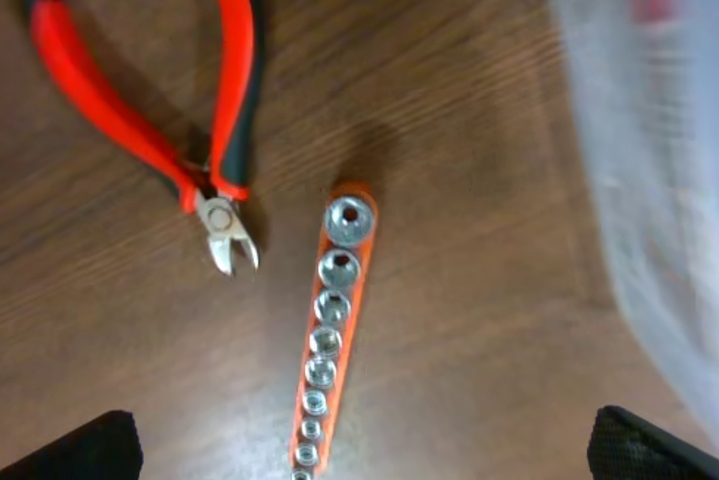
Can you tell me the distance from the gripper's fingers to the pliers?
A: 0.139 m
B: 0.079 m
A
